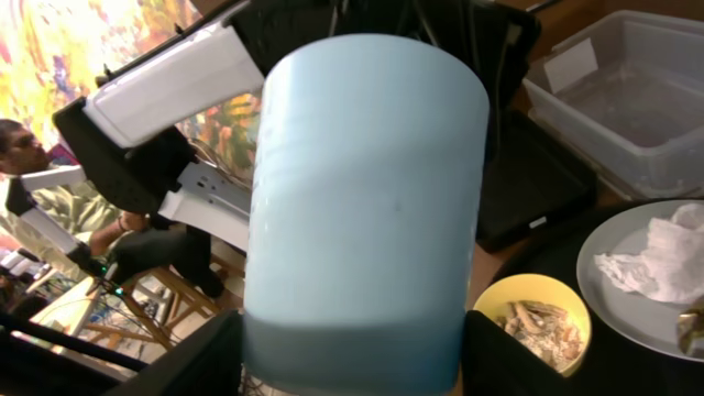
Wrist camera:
Input: Would the gripper's fingertips need to travel more than 20 cm in a straight line to reach the grey plate at x=639, y=317?
Output: Yes.
Input: In terms of the image's left and right, which way does the small yellow bowl at x=526, y=286 go to reach the grey plate at x=639, y=317?
Output: Right.
Input: gripper goes 50 cm forward, fingertips past the small yellow bowl at x=526, y=286?
Output: Yes.
